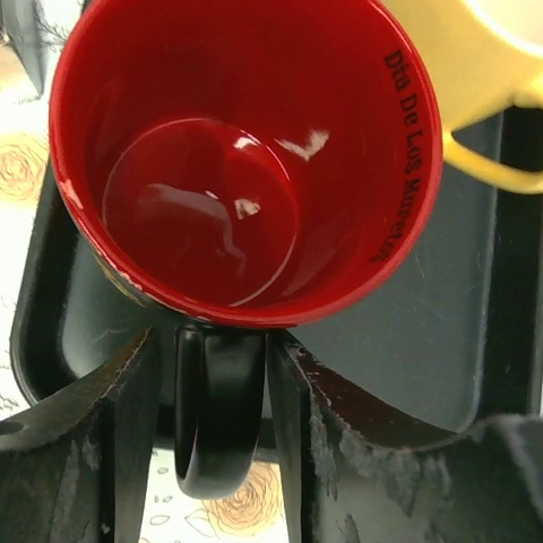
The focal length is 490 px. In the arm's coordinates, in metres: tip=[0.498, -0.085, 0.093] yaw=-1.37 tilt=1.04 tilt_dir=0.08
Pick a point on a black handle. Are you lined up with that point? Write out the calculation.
Black handle: pixel (218, 419)
Going straight down, the gripper lands at: (213, 337)
Error right in the picture ≈ -0.001 m
Error up in the picture ≈ -0.022 m
Picture right, in the arm's axes = (cos(yaw), sin(yaw)) = (cos(-1.37), sin(-1.37)) = (0.199, -0.980)
Picture up, in the arm's axes = (-sin(yaw), cos(yaw)) = (0.980, 0.199)
Move = error right · picture right + error up · picture up = -0.001 · (0.199, -0.980) + (-0.022) · (0.980, 0.199) = (-0.022, -0.003) m
Goal = tip + move = (0.498, -0.085) + (-0.022, -0.003) = (0.476, -0.088) m
Distance to move = √((-0.022)² + (-0.003)²) = 0.022 m
Lined up (within 0.02 m)? 0.022 ≥ 0.02, so no
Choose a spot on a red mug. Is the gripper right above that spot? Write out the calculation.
Red mug: pixel (240, 170)
Going straight down, the gripper lands at: (213, 337)
Error right in the picture ≈ 0.012 m
Error up in the picture ≈ 0.057 m
Picture right, in the arm's axes = (cos(yaw), sin(yaw)) = (cos(-1.37), sin(-1.37)) = (0.199, -0.980)
Picture up, in the arm's axes = (-sin(yaw), cos(yaw)) = (0.980, 0.199)
Move = error right · picture right + error up · picture up = 0.012 · (0.199, -0.980) + 0.057 · (0.980, 0.199) = (0.058, 0.000) m
Goal = tip + move = (0.498, -0.085) + (0.058, 0.000) = (0.556, -0.085) m
Distance to move = √(0.058² + 0.000²) = 0.058 m
Lined up (within 0.02 m)? 0.058 ≥ 0.02, so no
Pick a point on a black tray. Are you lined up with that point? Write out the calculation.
Black tray: pixel (434, 327)
Going straight down, the gripper lands at: (213, 337)
Error right in the picture ≈ 0.131 m
Error up in the picture ≈ 0.008 m
Picture right, in the arm's axes = (cos(yaw), sin(yaw)) = (cos(-1.37), sin(-1.37)) = (0.199, -0.980)
Picture up, in the arm's axes = (-sin(yaw), cos(yaw)) = (0.980, 0.199)
Move = error right · picture right + error up · picture up = 0.131 · (0.199, -0.980) + 0.008 · (0.980, 0.199) = (0.034, -0.127) m
Goal = tip + move = (0.498, -0.085) + (0.034, -0.127) = (0.532, -0.212) m
Distance to move = √(0.034² + (-0.127)²) = 0.131 m
Lined up (within 0.02 m)? 0.131 ≥ 0.02, so no
